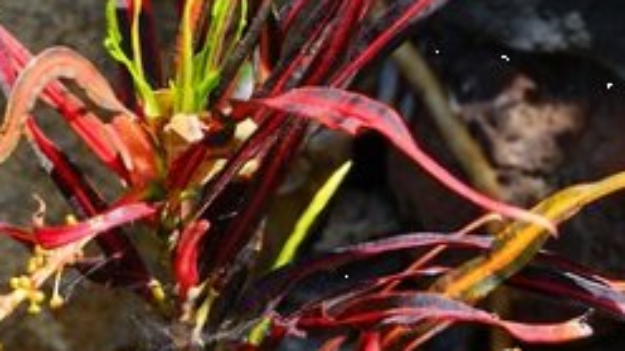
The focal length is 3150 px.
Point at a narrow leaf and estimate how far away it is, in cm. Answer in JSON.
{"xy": [391, 130], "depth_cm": 140.1}
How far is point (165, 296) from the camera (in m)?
1.585
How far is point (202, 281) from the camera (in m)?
1.589
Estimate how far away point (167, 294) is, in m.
1.584
